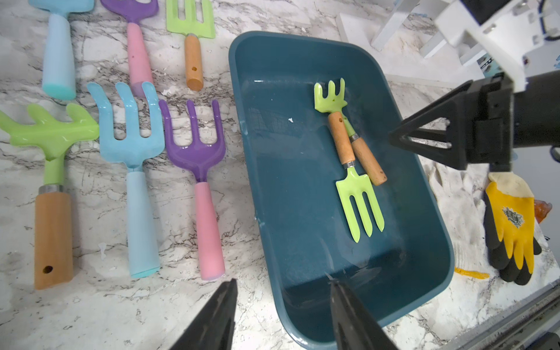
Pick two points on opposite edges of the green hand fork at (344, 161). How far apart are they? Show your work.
Real size ≈ 18.9 cm
Opposite edges: (328, 116), (370, 235)
Size in the image = sqrt((370 - 328)^2 + (235 - 116)^2) = 126 px
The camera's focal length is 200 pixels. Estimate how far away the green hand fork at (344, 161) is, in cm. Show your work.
Depth = focal length * real size / size in the image = 200 * 18.9 / 126 = 30.0 cm
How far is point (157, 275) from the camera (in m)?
0.210
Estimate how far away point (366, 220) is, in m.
0.304
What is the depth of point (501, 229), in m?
0.389
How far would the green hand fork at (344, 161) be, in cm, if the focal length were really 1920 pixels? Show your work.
Depth = focal length * real size / size in the image = 1920 * 18.9 / 126 = 288.0 cm
